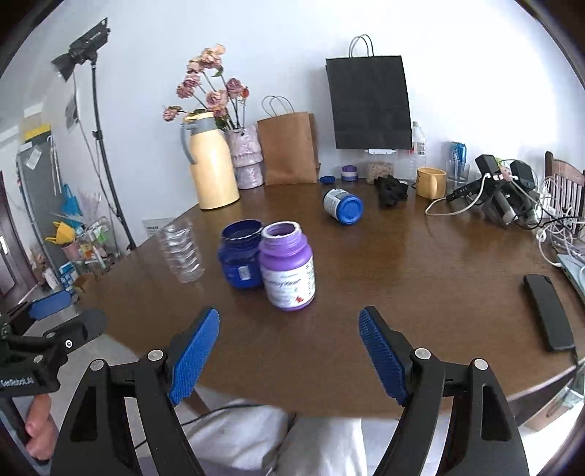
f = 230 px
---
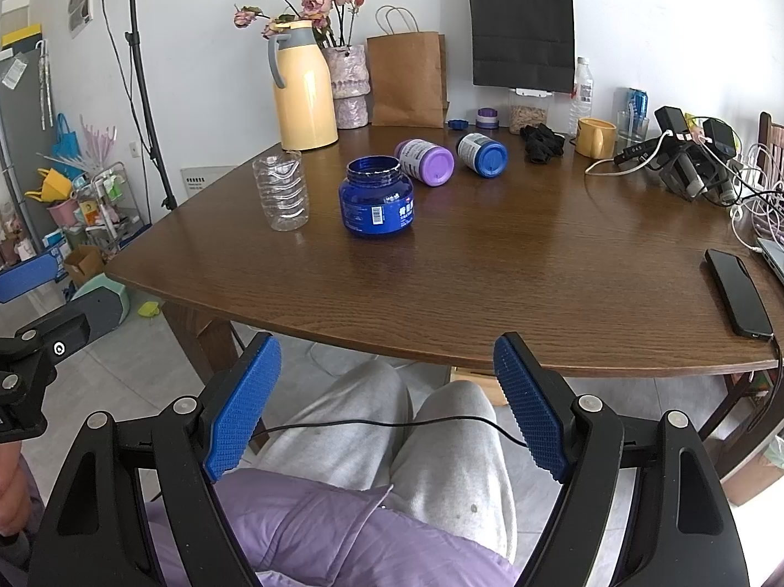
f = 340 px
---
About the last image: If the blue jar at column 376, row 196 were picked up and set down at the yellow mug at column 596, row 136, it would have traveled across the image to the right.
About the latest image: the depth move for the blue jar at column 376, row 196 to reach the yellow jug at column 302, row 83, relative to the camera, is farther
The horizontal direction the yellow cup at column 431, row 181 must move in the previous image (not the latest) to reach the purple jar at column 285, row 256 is left.
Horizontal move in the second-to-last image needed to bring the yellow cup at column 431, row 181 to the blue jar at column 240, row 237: left.
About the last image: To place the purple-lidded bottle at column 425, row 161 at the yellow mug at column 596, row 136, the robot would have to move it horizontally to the right in the image.
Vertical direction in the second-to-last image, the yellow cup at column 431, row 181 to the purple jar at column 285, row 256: down.
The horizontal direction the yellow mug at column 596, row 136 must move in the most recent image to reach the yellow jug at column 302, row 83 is left.
